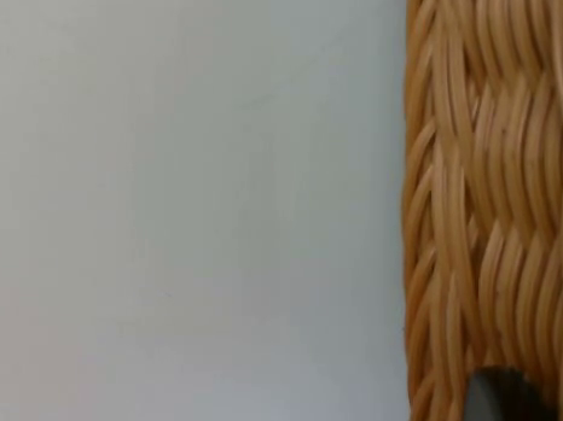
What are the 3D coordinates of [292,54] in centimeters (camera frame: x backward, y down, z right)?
(-27.1, -5.7, 0.4)

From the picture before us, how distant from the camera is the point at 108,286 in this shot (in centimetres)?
23.8

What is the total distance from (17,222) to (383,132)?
0.14 m

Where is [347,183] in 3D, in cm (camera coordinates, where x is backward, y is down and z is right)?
(-28.5, -1.0, 2.5)

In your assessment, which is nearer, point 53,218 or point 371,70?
point 53,218

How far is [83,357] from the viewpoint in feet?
0.77

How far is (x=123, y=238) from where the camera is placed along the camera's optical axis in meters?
0.24

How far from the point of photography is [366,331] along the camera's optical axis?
29.1 centimetres

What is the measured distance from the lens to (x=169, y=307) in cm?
24.8

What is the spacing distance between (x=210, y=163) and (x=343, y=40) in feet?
0.24

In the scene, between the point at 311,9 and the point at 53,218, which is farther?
the point at 311,9

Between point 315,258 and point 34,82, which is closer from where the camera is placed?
point 34,82

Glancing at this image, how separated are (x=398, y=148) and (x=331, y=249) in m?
0.05

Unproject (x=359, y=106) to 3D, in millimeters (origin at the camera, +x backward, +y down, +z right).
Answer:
(-288, -40, 30)

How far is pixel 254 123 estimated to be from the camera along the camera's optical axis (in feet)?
0.86

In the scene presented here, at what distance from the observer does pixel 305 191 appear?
275 millimetres

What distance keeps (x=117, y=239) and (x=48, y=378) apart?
47 millimetres

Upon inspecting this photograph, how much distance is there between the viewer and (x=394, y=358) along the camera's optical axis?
299 mm

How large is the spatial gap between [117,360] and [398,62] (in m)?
0.16

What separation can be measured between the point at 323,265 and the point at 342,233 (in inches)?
0.59

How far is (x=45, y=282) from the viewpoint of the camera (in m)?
0.23
